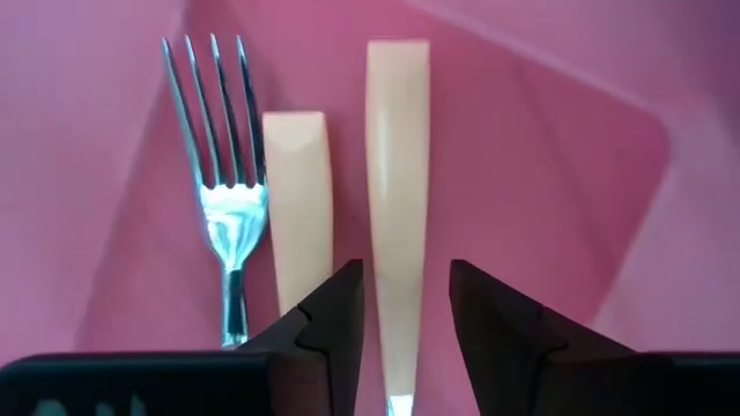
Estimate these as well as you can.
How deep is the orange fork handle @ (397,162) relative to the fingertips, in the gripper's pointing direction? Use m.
0.008 m
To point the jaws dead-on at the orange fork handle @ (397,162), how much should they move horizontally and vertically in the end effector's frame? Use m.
0.003 m left and 0.032 m up
